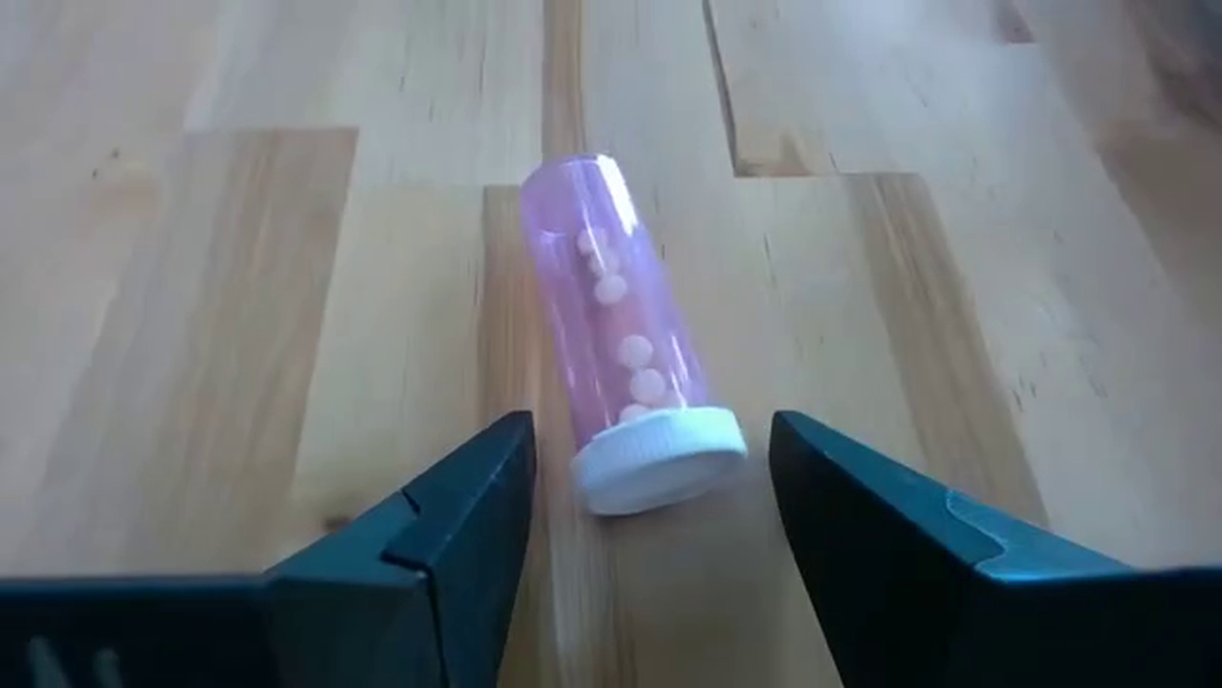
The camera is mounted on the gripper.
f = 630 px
The true width of the white cap is twenty-seven millimetres.
From where the picture was taken, the pink medicine bottle is about one hundred seventeen millimetres away.
The white cap lies at roughly ninety-four millimetres from the camera.
